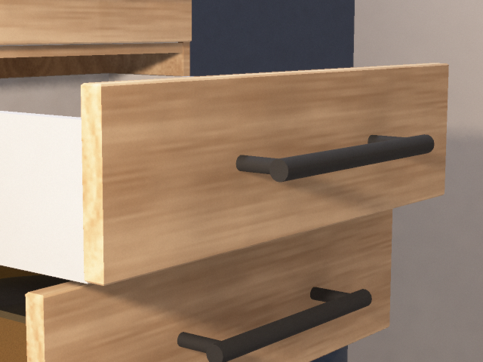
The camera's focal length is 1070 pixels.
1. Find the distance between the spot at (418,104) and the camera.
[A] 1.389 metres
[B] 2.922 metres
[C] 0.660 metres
C
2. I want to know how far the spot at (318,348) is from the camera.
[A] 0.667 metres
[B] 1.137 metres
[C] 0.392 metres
A
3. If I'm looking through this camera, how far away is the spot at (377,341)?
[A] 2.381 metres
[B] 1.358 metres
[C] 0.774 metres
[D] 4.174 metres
B
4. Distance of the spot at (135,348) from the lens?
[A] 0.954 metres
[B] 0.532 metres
B
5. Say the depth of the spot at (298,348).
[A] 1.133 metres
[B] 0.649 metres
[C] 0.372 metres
B
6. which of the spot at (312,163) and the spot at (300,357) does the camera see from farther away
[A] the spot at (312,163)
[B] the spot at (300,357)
B
